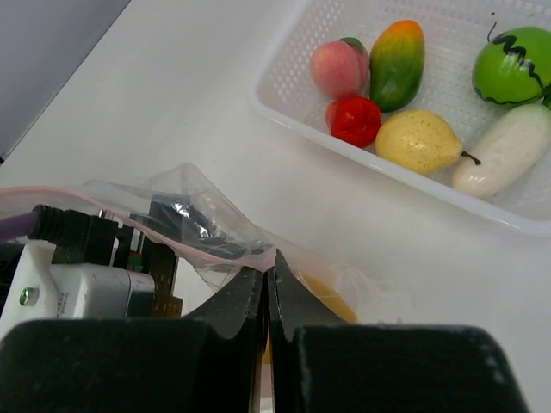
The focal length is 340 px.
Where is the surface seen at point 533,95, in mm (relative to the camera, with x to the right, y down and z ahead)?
(274, -120, 354)

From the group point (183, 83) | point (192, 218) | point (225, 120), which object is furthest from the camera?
point (183, 83)

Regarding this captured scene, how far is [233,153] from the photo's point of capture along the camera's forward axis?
1.592ft

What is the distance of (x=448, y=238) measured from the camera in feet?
1.273

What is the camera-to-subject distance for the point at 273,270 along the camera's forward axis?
0.116 metres

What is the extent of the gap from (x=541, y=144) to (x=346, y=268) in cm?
24.2

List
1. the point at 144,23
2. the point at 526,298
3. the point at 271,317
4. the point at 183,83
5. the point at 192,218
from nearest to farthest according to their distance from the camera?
the point at 271,317, the point at 192,218, the point at 526,298, the point at 183,83, the point at 144,23

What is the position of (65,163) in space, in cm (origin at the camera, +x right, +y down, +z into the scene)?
(-35.1, -7.7, 55.7)

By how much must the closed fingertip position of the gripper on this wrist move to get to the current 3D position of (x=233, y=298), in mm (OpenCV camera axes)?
(-7, 4, -59)

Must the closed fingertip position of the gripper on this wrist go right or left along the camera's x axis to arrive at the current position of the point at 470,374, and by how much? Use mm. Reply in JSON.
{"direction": "right", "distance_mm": 22}

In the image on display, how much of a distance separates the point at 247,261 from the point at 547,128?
377 mm

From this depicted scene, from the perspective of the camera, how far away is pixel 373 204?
419mm

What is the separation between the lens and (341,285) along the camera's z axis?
0.397 meters

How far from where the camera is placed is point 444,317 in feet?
1.205

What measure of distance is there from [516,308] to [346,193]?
0.221 m

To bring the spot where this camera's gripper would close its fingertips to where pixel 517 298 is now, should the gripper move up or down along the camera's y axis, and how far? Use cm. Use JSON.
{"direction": "down", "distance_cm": 7.5}

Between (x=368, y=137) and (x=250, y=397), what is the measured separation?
14.59 inches

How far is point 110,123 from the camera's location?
1.826 feet

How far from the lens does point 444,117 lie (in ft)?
1.393

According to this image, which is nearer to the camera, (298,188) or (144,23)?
(298,188)

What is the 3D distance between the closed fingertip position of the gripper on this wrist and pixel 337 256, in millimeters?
277

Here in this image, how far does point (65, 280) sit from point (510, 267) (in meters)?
0.418

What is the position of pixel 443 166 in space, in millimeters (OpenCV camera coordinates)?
(181, -46, 361)

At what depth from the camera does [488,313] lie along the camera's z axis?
1.175ft

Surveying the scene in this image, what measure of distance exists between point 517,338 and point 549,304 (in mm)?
49

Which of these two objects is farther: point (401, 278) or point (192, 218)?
point (401, 278)

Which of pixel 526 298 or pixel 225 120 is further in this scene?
pixel 225 120
